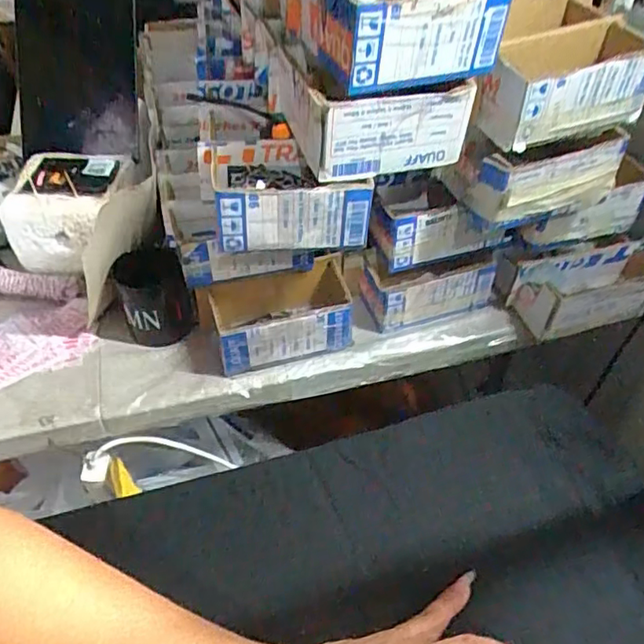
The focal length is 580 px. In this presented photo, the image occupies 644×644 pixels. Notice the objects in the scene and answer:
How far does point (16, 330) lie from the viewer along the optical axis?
29.33 inches

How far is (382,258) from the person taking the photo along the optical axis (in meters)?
0.707

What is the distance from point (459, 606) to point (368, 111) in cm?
39.6

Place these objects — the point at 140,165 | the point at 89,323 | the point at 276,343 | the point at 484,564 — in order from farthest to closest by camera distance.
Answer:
the point at 140,165, the point at 89,323, the point at 276,343, the point at 484,564

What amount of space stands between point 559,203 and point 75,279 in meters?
0.609

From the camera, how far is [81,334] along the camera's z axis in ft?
2.402

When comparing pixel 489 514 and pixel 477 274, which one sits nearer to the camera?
pixel 489 514

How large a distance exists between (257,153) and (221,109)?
0.080m

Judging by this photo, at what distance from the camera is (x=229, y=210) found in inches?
21.69

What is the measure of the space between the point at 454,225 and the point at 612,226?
0.726ft

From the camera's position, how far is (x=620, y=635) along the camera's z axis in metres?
0.382

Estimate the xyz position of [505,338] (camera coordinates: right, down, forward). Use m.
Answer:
(0.234, 0.021, 0.742)

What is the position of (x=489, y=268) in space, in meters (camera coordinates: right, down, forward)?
(0.206, -0.065, 0.715)

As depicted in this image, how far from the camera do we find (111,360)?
2.312 feet

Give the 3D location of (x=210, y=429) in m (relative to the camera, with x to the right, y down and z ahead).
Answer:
(-0.164, 0.158, 0.855)

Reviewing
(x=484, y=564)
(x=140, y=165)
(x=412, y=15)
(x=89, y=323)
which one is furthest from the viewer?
(x=140, y=165)

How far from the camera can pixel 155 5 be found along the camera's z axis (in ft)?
5.019

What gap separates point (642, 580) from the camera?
16.01 inches

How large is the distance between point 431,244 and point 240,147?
0.246 meters

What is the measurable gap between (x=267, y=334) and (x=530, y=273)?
33.2 cm

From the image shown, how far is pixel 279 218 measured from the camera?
56.6cm

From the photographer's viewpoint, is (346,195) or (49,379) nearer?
(346,195)

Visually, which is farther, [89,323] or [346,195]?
[89,323]
